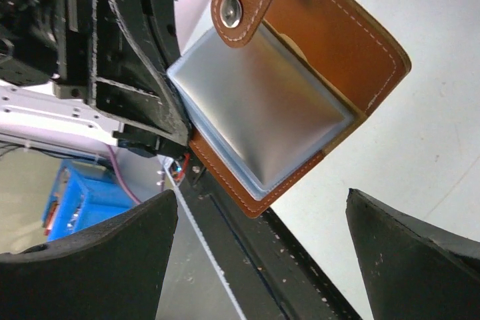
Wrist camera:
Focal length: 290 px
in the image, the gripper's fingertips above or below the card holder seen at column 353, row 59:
Below
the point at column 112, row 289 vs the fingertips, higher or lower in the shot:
Lower
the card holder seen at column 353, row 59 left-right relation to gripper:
Right
